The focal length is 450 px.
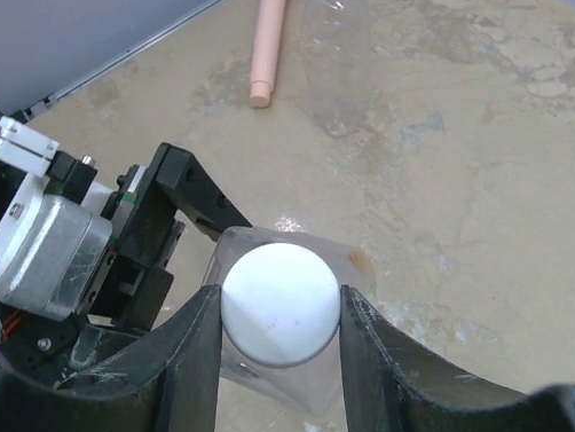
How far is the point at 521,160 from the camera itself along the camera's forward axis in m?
0.500

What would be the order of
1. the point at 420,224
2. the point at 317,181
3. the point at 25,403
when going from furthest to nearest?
1. the point at 317,181
2. the point at 420,224
3. the point at 25,403

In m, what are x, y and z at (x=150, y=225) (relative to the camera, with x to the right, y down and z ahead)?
(-0.073, 0.005, 0.240)

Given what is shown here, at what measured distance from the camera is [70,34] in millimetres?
640

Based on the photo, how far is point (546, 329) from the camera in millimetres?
422

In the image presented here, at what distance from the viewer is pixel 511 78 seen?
54.9 centimetres

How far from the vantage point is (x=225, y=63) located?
621 millimetres

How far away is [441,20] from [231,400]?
0.534 m

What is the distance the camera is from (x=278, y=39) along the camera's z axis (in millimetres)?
599

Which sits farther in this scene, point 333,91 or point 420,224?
point 333,91

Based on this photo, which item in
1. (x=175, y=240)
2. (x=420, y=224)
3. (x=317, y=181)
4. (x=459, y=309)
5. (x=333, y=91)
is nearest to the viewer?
(x=175, y=240)

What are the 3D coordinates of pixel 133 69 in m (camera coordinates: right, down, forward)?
(-0.216, -0.205, 0.642)

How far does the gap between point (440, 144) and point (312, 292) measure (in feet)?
1.422

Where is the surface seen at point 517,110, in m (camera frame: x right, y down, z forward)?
(0.267, -0.122, 0.529)

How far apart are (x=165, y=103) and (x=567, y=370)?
550mm

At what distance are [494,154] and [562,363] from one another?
0.231 metres

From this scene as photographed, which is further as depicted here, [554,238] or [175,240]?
[554,238]

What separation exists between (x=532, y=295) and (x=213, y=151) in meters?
0.388

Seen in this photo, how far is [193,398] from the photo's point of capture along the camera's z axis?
0.301 ft

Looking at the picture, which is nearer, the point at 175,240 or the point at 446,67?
the point at 175,240

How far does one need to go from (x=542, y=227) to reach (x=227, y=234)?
0.365m

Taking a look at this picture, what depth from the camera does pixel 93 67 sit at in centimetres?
68.9

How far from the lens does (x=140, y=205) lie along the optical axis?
22.2 centimetres
